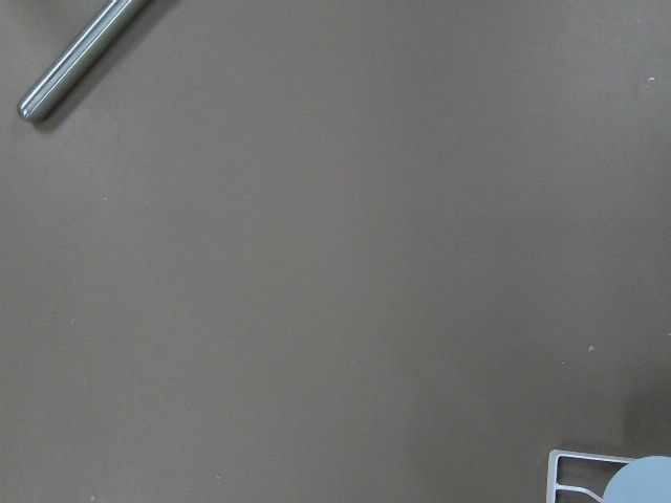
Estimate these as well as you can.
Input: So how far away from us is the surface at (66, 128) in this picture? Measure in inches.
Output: 18.4 inches
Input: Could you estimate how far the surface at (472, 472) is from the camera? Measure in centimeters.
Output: 41.4 centimeters
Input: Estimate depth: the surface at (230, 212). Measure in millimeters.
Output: 451 millimeters
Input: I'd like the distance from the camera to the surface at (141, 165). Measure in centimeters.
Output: 45.9 centimeters
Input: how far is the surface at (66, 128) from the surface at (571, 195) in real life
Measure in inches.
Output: 18.9 inches
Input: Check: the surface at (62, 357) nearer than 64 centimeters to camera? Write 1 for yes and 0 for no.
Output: 1
